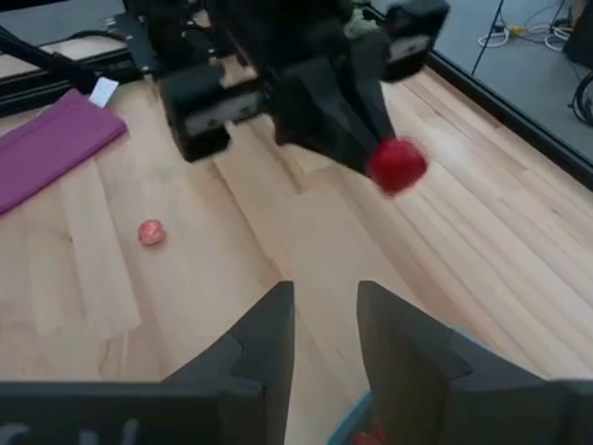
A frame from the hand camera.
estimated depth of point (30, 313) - 38.9 centimetres
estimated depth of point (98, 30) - 71.1 centimetres
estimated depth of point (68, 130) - 54.0 centimetres
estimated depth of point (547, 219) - 46.0 centimetres
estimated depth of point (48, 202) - 47.8 centimetres
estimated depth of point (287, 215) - 46.5 centimetres
